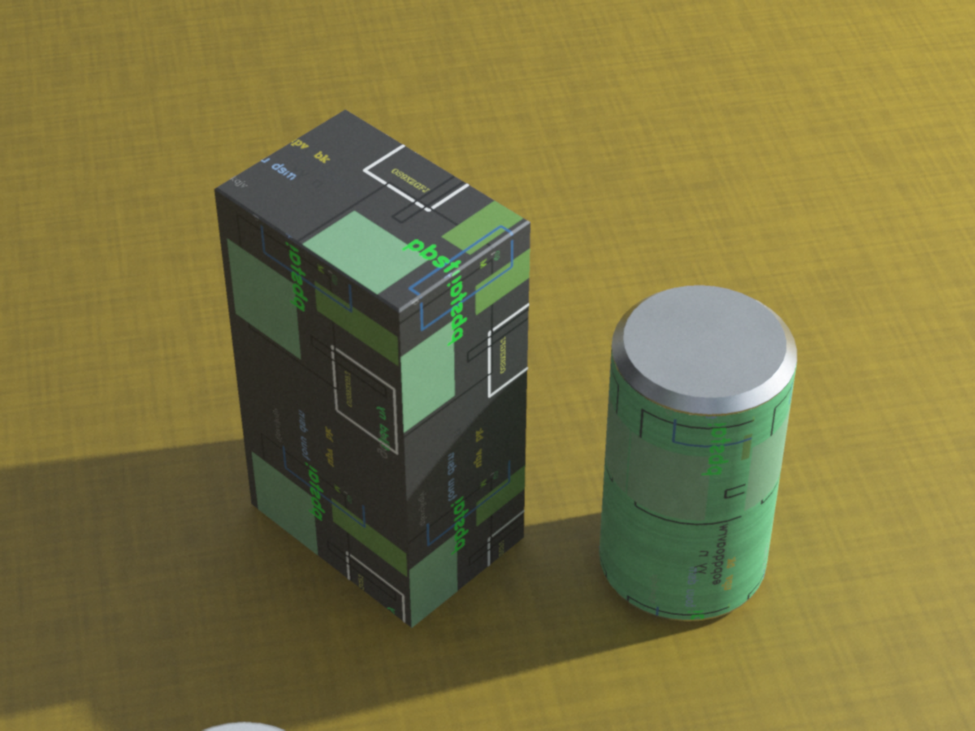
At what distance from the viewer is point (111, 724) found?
0.758m

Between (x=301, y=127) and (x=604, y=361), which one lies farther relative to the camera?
(x=301, y=127)

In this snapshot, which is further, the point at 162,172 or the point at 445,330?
the point at 162,172

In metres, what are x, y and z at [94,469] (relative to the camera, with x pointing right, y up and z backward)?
(-0.163, -0.043, -0.850)

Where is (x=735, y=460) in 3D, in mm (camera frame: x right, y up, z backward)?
(88, -34, -727)

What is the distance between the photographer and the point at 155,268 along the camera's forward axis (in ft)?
3.083

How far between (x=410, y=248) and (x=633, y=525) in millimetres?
145

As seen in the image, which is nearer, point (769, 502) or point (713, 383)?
point (713, 383)

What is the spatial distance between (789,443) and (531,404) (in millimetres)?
110

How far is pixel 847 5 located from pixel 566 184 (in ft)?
0.707

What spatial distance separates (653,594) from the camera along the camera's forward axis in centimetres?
78.1

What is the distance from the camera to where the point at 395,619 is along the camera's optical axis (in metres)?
0.794

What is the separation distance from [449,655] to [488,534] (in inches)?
1.97

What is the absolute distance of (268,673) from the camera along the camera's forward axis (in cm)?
77.5

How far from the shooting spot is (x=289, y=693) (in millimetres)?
768

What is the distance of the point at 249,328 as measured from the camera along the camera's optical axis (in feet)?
2.479

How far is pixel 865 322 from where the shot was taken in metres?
0.915

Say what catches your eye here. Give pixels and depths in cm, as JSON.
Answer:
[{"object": "can", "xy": [694, 450], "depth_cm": 72.2}]
